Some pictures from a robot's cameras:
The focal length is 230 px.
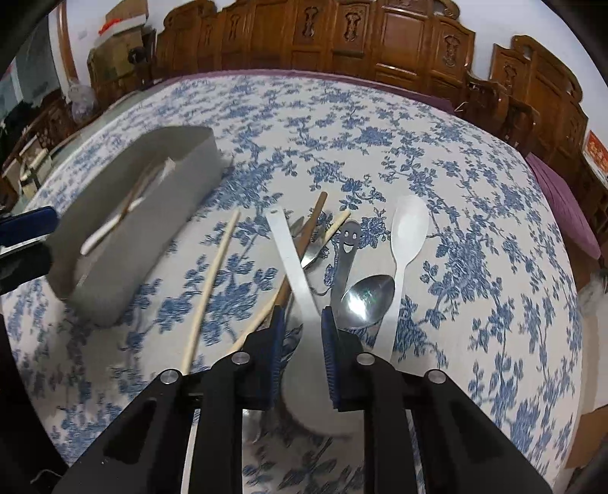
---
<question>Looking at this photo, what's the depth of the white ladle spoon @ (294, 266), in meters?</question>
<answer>0.154</answer>
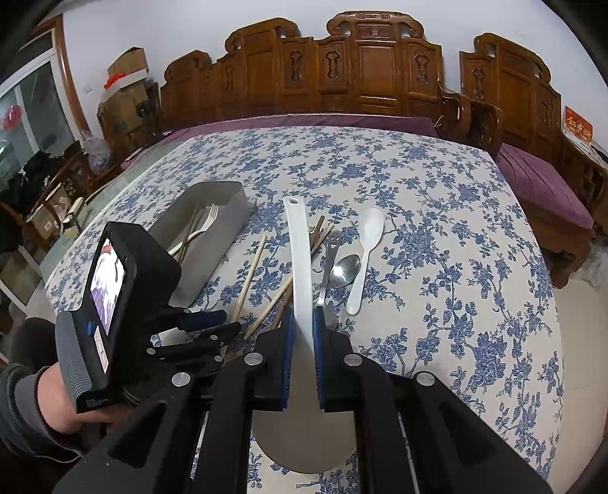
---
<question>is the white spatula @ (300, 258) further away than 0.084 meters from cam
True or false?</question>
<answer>true</answer>
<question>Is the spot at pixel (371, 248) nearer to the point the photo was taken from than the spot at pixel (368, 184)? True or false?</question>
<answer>true</answer>
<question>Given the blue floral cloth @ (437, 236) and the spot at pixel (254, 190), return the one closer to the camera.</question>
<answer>blue floral cloth @ (437, 236)</answer>
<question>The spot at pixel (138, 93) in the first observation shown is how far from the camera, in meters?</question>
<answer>0.602</answer>
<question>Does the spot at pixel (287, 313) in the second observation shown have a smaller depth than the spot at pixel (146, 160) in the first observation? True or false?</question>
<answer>true</answer>
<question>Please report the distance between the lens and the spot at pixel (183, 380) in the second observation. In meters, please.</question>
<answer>0.064</answer>
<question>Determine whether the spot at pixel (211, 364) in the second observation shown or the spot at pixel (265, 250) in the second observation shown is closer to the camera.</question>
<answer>spot at pixel (211, 364) in the second observation shown</answer>
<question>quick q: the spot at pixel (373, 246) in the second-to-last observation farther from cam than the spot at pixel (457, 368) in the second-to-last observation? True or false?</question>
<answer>true</answer>
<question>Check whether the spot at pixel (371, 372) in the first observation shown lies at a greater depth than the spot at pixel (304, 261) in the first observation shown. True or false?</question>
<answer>false</answer>
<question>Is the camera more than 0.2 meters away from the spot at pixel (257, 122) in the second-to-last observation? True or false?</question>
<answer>true</answer>
